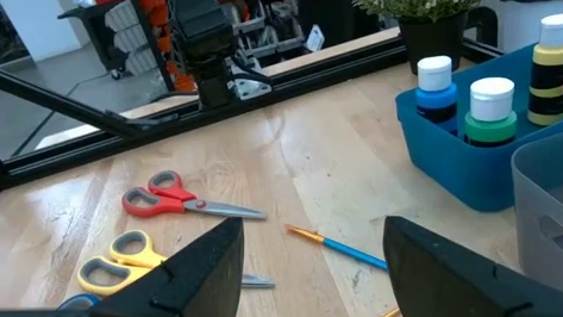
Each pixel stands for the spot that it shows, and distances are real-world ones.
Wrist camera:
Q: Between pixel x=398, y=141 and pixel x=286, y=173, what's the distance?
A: 12.8 centimetres
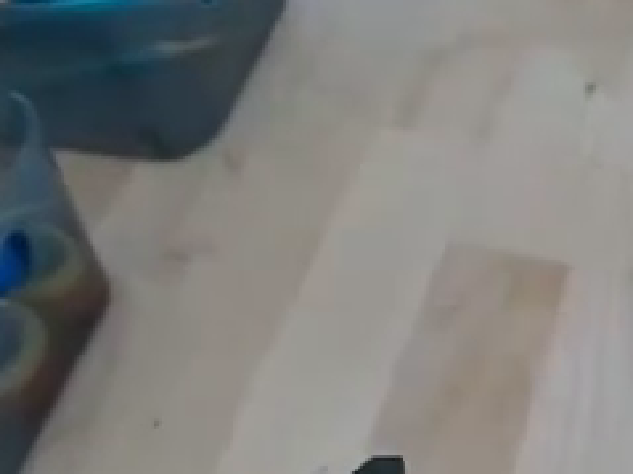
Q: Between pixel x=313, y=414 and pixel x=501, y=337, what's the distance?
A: 7.0 centimetres
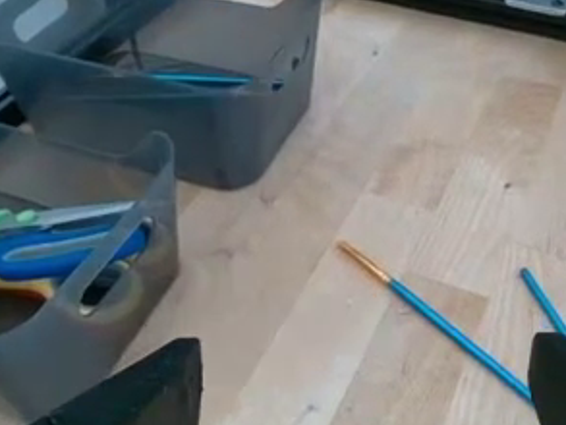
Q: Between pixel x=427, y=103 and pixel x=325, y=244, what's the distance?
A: 15.7 centimetres
